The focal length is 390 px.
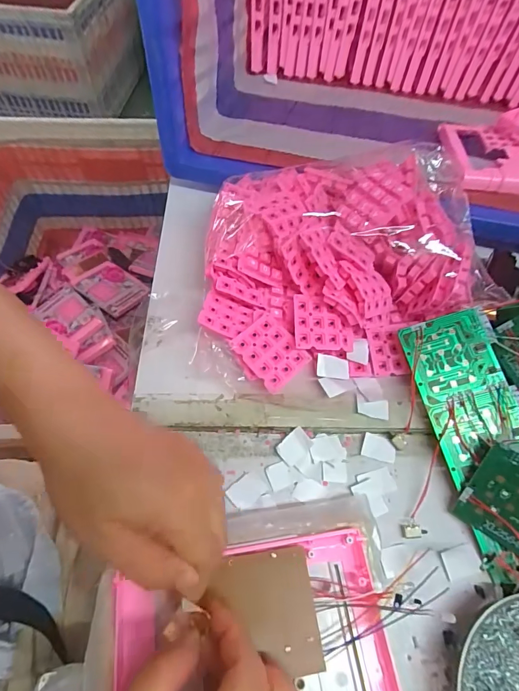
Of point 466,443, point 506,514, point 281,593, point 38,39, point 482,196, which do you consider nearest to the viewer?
point 281,593

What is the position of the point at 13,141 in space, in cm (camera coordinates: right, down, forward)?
(-64.5, -53.4, 100.8)

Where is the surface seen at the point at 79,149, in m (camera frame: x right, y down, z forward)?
(-0.489, -0.534, 1.049)

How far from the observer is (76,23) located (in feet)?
4.478

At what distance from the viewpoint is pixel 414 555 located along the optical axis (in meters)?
0.299

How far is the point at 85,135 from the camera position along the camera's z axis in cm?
101.3

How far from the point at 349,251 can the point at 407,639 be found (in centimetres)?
30.8

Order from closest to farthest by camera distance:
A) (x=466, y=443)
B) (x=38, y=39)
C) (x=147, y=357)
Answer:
1. (x=466, y=443)
2. (x=147, y=357)
3. (x=38, y=39)

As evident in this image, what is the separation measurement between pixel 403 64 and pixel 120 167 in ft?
2.643

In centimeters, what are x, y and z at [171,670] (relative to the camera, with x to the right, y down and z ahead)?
(-4.2, 15.5, 18.3)

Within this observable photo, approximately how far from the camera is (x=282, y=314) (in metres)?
0.367

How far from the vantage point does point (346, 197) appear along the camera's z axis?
36.7 cm

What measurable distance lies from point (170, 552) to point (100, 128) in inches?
43.56

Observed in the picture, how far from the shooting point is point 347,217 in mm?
363

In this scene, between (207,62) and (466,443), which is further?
(207,62)

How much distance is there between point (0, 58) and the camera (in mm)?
1409

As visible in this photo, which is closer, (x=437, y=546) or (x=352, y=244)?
(x=437, y=546)

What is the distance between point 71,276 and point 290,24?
0.768m

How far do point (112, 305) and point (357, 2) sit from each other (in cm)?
76.7

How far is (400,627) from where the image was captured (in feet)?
0.909

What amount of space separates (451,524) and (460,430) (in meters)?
0.075

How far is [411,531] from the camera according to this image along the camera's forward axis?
0.303 meters
